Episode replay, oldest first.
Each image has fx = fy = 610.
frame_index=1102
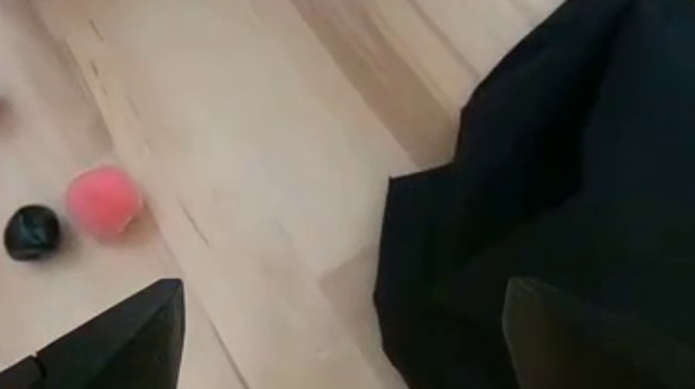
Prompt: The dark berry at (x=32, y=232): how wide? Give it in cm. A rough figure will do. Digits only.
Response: 2

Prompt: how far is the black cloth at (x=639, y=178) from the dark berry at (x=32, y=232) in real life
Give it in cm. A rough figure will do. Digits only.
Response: 23

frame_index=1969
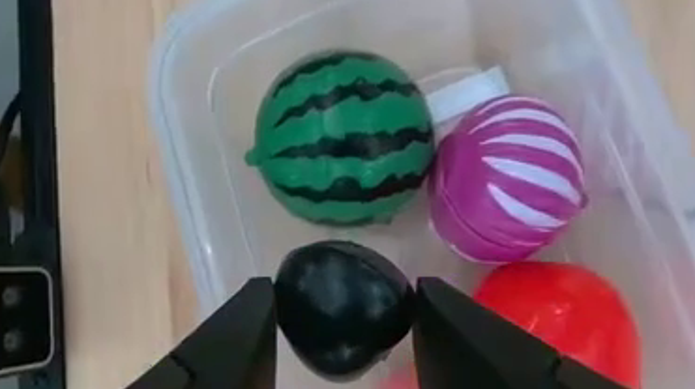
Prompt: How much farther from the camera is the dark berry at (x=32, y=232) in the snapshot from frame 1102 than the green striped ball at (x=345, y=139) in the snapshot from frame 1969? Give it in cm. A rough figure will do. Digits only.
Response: 8

